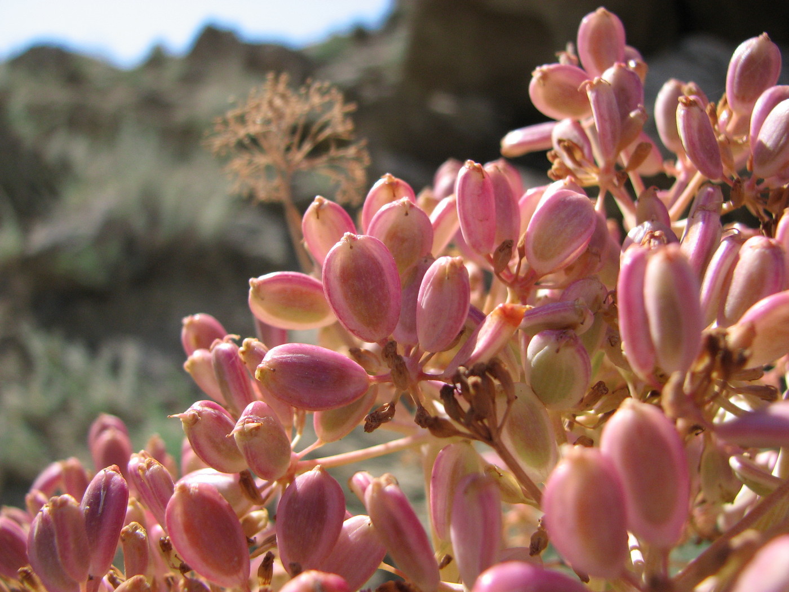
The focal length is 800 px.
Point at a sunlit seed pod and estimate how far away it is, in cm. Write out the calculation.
Position in the image: (311, 376)
Edges: (257, 367), (368, 386)
Apparent size = √((368 − 257)² + (386 − 367)²) = 113 px
Actual size ≈ 1.0 cm
Depth = focal length × actual size / apparent size = 800 × 1.0 / 113 = 7.1 cm
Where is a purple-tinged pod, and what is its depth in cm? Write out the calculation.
Position in the image: (648, 471)
Edges: (629, 398), (670, 547)
Apparent size = √((670 − 629)² + (547 − 398)²) = 155 px
Actual size ≈ 1.1 cm
Depth = focal length × actual size / apparent size = 800 × 1.1 / 155 = 5.7 cm
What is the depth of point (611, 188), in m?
0.095
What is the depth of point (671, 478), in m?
0.055
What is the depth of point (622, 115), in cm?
9.1
